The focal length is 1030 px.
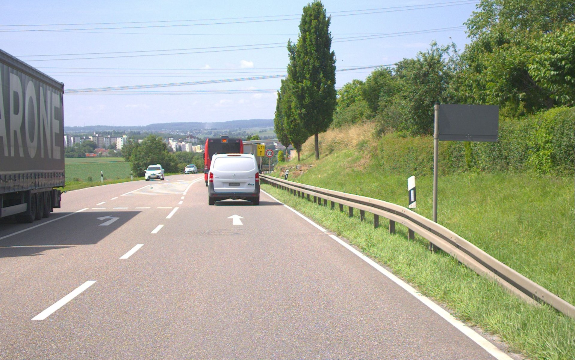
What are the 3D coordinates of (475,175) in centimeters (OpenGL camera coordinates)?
(569, 3, -3080)

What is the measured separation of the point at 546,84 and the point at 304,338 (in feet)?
59.9

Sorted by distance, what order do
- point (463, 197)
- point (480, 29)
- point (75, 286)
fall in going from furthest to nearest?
1. point (480, 29)
2. point (463, 197)
3. point (75, 286)

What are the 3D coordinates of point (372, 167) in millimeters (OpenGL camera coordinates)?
(4451, 466, -52370)

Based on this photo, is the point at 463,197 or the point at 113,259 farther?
the point at 463,197

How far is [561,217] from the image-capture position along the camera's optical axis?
16484mm

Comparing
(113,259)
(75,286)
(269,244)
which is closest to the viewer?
(75,286)

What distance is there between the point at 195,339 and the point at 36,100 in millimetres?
18229

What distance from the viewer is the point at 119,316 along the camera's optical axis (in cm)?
1019

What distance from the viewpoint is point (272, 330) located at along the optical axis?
9.31m

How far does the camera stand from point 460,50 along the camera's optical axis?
159 feet

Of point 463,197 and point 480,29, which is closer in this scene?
point 463,197

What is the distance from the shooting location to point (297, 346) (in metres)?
8.45

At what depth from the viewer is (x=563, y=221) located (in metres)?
16.3

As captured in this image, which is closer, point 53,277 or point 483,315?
point 483,315

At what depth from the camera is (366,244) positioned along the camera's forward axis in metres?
18.5

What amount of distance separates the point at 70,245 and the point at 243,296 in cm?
783

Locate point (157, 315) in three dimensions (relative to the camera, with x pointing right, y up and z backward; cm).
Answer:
(-128, -138, -1025)

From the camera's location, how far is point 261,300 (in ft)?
37.3

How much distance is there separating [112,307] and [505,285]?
4198mm

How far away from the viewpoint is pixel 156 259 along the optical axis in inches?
638

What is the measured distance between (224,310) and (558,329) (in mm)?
3871

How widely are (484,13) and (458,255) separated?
36116mm
